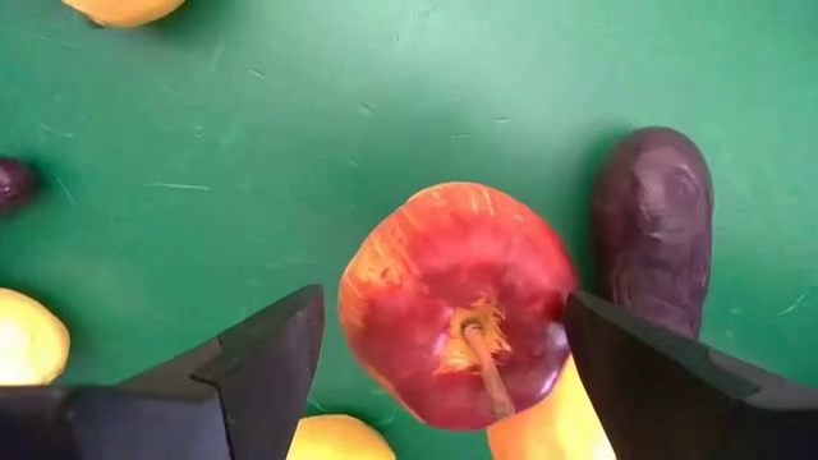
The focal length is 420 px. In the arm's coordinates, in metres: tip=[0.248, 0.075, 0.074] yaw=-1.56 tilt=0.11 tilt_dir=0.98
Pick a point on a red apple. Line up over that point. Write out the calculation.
Red apple: at (458, 320)
Spot straight below the gripper: (448, 302)
Offset right in the image: about 0.002 m
Offset up in the image: about -0.001 m
Image right, in the arm's axes = (cos(yaw), sin(yaw)) = (cos(-1.56), sin(-1.56)) = (0.011, -1.000)
Image up, in the arm's axes = (-sin(yaw), cos(yaw)) = (1.000, 0.011)
Move = offset right * image right + offset up * image up = 0.002 * (0.011, -1.000) + (-0.001) * (1.000, 0.011) = (-0.001, -0.002) m
New position = tip + move = (0.248, 0.075) + (-0.001, -0.002) = (0.247, 0.073) m
Length of the move = sqrt((-0.001)^2 + (-0.002)^2) = 0.002 m
Lined up before the move (within 0.02 m)? 0.002 < 0.02, so yes
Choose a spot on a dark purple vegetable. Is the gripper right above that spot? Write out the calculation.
Dark purple vegetable: at (652, 224)
Spot straight below the gripper: (448, 302)
Offset right in the image: about 0.071 m
Offset up in the image: about 0.010 m
Image right, in the arm's axes = (cos(yaw), sin(yaw)) = (cos(-1.56), sin(-1.56)) = (0.011, -1.000)
Image up, in the arm's axes = (-sin(yaw), cos(yaw)) = (1.000, 0.011)
Move = offset right * image right + offset up * image up = 0.071 * (0.011, -1.000) + 0.010 * (1.000, 0.011) = (0.011, -0.071) m
New position = tip + move = (0.248, 0.075) + (0.011, -0.071) = (0.259, 0.004) m
Length of the move = sqrt(0.011^2 + (-0.071)^2) = 0.072 m
Lined up (within 0.02 m)? 0.072 >= 0.02, so no
